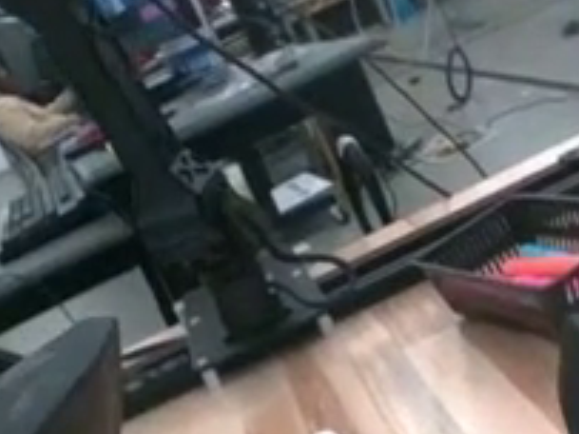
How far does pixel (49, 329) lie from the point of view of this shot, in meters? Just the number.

1.162

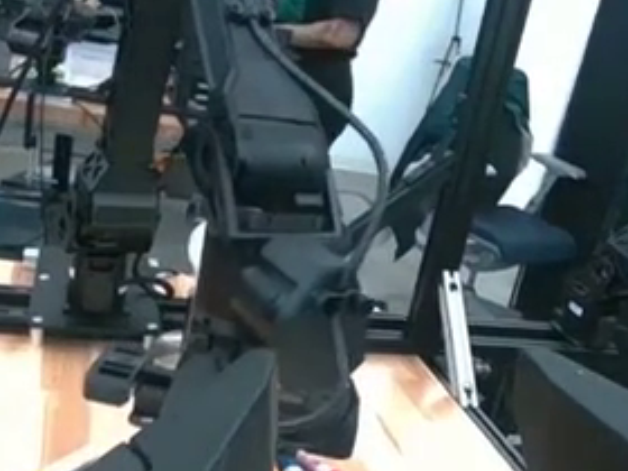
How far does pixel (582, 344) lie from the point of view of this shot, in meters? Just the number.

0.900

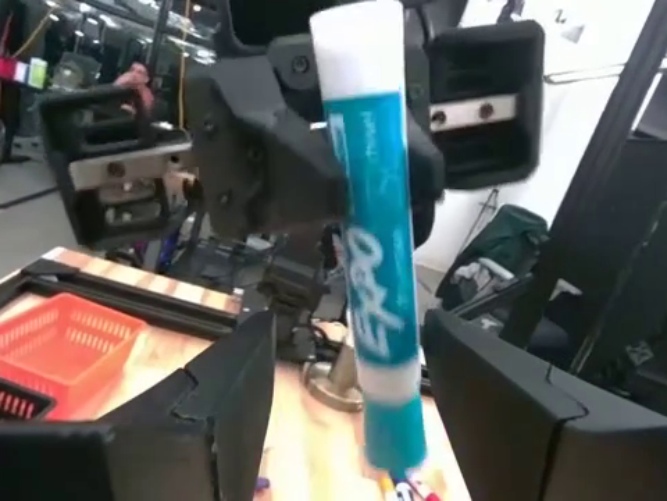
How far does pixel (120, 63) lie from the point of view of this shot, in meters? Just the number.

4.020

